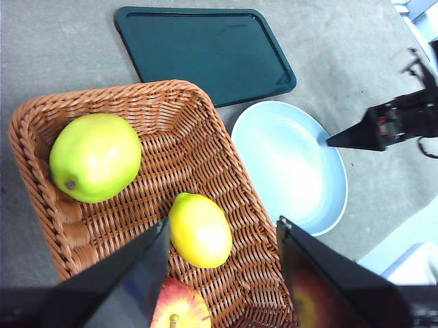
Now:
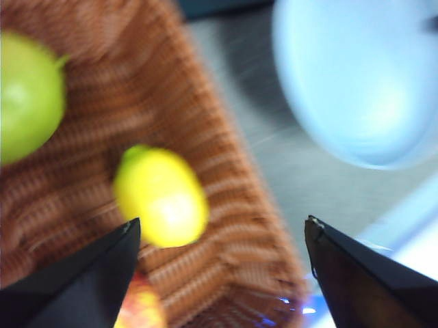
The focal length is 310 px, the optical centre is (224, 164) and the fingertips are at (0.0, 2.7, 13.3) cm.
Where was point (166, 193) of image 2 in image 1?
[208, 223]
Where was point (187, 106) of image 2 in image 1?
[218, 164]
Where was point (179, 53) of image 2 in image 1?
[218, 126]
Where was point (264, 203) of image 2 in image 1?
[270, 235]
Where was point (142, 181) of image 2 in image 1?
[191, 215]
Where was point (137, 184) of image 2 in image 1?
[188, 217]
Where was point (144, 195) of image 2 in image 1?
[192, 225]
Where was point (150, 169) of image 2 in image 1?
[197, 206]
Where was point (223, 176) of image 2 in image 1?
[243, 215]
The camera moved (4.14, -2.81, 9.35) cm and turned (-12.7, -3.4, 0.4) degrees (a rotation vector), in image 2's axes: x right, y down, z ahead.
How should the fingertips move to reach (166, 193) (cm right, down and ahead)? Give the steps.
Match in image 1: (208, 223)
Lens distortion: small
Corrected for the turn = (208, 223) rotated by (12.7, 3.4, -0.4) degrees = (227, 154)
Disparity in x = 227 - 166 = 61 px
Pixels from centre = 227 - 224 = 3 px
Depth = (focal length * move right - pixels from centre * move ahead) / disparity = (310 * 4.14 - 3 * 9.35) / 61 = (1283.4 - 28.05) / 61 = 1255.35 / 61 = 20.6 cm
Right of the camera = (x - centre x) * depth / focal length = (166 - 224) * 20.6 / 310 = -3.9 cm
Down from the camera = (y - centre y) * depth / focal length = (193 - 164) * 20.6 / 310 = 1.9 cm
Offset = (right, down, depth) - fingertips = (-3.9, 1.9, 20.6) - (0.0, 2.7, 13.3) = (-3.9, -0.8, 7.3) cm
Is that point where the fingertips would close? no
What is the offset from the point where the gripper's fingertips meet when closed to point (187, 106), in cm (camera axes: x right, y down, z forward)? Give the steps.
Match in image 1: (218, 164)
Lens distortion: small
Corrected for the turn = (218, 164) rotated by (12.7, 3.4, -0.4) degrees = (236, 94)
Disparity in x = 236 - 187 = 49 px
Pixels from centre = 236 - 224 = 12 px
Depth = (focal length * move right - pixels from centre * move ahead) / disparity = (310 * 4.14 - 12 * 9.35) / 49 = (1283.4 - 112.2) / 49 = 1171.2 / 49 = 23.9 cm
Right of the camera = (x - centre x) * depth / focal length = (187 - 224) * 23.9 / 310 = -2.9 cm
Down from the camera = (y - centre y) * depth / focal length = (106 - 164) * 23.9 / 310 = -4.5 cm
Offset = (right, down, depth) - fingertips = (-2.9, -4.5, 23.9) - (0.0, 2.7, 13.3) = (-2.9, -7.2, 10.6) cm
Is that point where the fingertips would close? no
